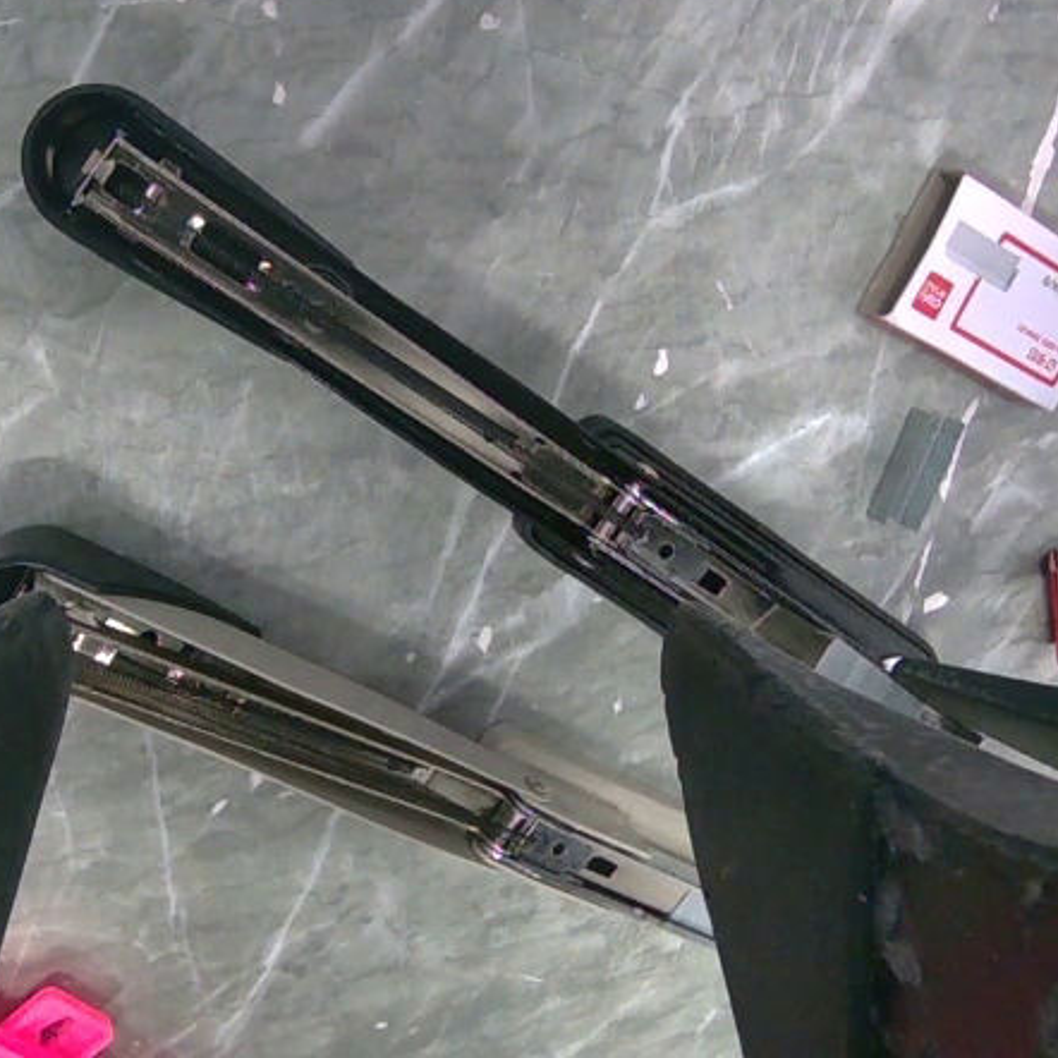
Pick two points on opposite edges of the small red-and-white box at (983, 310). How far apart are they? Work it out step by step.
True size ≈ 3.8 cm
Edge pixels: (954, 359), (1035, 224)
Size in pixels = √((1035 - 954)² + (359 - 224)²) = 157 px
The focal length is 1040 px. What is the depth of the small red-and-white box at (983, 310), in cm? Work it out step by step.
Depth = focal length × true size / size in pixels = 1040 × 3.8 / 157 = 25.2 cm
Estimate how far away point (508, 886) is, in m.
0.302
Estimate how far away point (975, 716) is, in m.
0.243
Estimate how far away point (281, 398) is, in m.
0.230
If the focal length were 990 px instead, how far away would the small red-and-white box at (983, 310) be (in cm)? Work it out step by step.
Depth = focal length × true size / size in pixels = 990 × 3.8 / 157 = 24.0 cm
